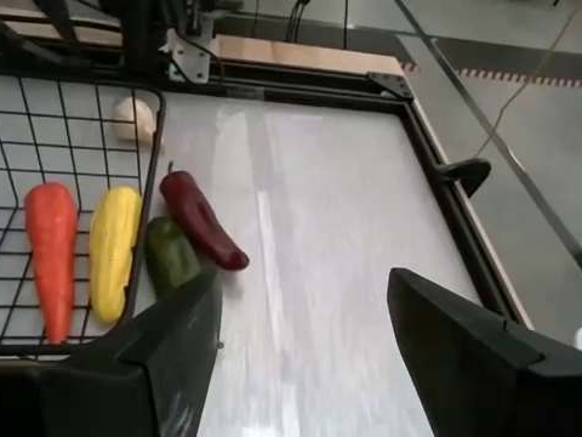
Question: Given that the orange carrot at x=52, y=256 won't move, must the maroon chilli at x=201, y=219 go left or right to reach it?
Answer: Left.

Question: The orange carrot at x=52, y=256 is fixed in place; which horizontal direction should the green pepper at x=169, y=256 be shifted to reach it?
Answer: Left.

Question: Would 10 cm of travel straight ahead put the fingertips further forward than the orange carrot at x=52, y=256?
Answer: No.

